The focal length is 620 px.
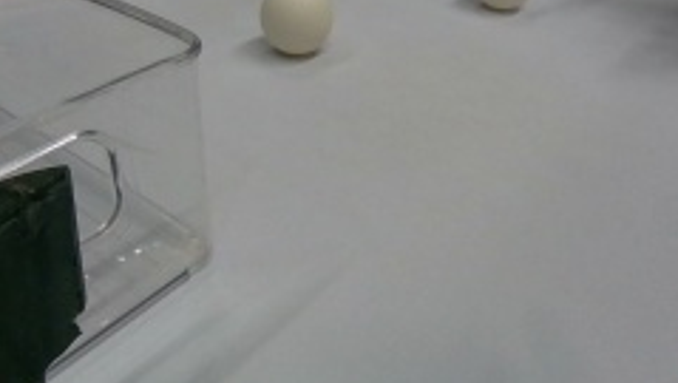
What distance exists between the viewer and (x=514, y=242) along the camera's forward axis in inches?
9.09

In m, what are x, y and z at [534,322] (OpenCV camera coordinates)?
(0.063, 0.042, 0.201)

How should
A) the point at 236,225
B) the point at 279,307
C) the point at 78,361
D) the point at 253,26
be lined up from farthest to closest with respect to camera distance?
the point at 253,26
the point at 236,225
the point at 279,307
the point at 78,361

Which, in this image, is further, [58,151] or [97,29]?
[97,29]

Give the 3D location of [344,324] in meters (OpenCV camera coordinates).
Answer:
(0.002, 0.042, 0.195)

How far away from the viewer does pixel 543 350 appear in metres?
0.193

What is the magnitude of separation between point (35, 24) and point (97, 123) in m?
0.103

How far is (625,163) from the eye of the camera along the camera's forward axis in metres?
0.277

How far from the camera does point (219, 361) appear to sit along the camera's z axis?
0.181 metres

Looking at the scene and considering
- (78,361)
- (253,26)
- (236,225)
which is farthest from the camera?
(253,26)

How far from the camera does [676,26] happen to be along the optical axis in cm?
40.6

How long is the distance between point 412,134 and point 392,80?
2.08 inches

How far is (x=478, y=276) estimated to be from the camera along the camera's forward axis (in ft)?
0.710

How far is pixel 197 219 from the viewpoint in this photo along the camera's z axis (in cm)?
19.6

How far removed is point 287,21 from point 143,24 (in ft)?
0.492

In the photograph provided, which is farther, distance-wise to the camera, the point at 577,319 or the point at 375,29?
the point at 375,29

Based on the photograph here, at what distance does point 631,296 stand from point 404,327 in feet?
0.267

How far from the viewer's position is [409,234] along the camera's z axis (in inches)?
9.09

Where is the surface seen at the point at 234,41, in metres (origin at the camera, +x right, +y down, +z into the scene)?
(-0.062, -0.088, 0.357)

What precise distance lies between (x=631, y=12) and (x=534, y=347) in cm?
31.8

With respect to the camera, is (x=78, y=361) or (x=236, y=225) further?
(x=236, y=225)

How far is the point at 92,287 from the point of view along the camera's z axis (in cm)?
17.0

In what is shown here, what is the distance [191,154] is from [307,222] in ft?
0.216
